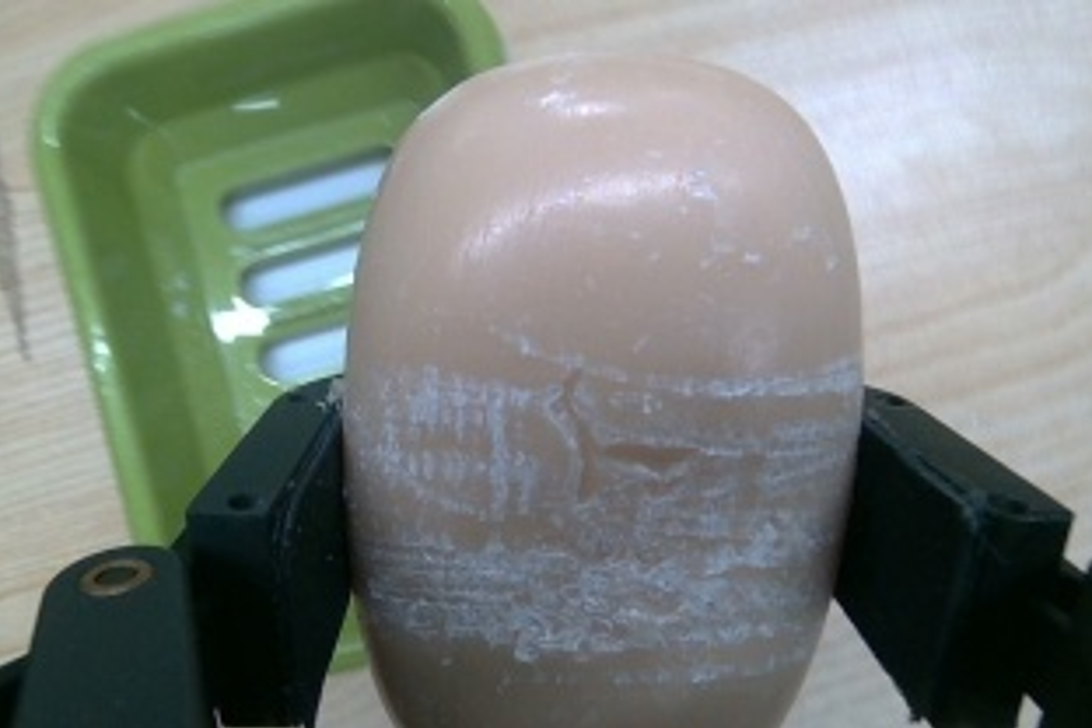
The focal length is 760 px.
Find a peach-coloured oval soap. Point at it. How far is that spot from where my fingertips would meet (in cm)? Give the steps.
Where the fingertips would meet: pixel (572, 470), depth ≈ 11.4 cm
Peach-coloured oval soap: pixel (603, 400), depth ≈ 7.1 cm
Forward = object depth − fingertip depth = 7.1 − 11.4 = -4.3 cm
Right of the fingertips ≈ -0.1 cm
Down from the fingertips ≈ -0.9 cm
Total distance = √(forward² + right² + down²) = √((-4.3)² + (-0.1)² + (-0.9)²) = 4.4 cm
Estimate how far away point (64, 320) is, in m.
0.183
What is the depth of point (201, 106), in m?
0.164
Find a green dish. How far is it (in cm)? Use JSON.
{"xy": [222, 127], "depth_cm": 16.7}
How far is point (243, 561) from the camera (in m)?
0.068
